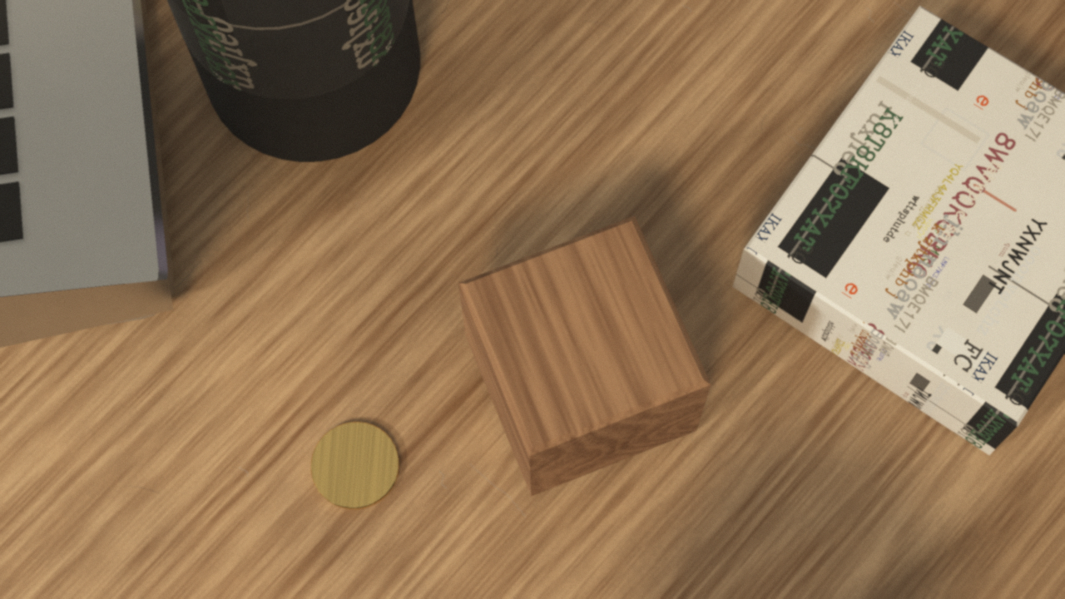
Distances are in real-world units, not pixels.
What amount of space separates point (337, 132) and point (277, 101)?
0.085 feet

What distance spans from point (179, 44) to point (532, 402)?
159mm

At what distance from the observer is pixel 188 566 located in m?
0.444

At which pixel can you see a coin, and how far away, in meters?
(354, 465), 0.450 meters

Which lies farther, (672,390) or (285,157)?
(285,157)

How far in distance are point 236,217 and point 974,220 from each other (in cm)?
19.2

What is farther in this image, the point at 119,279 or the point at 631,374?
the point at 119,279

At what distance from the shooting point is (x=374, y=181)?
47.7 centimetres

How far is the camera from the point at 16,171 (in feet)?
1.527

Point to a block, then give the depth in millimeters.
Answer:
(583, 354), 413 millimeters

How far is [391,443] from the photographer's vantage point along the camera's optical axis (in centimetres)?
45.2

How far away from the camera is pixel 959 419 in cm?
44.3

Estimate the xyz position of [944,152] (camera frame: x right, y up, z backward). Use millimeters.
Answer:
(104, 37, -446)

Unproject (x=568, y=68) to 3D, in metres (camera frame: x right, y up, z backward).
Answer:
(0.010, 0.064, -0.488)

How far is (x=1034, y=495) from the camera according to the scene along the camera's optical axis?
1.469ft

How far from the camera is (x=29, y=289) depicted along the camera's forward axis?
45.5cm

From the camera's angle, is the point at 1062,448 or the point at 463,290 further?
the point at 1062,448

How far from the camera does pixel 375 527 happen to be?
447mm
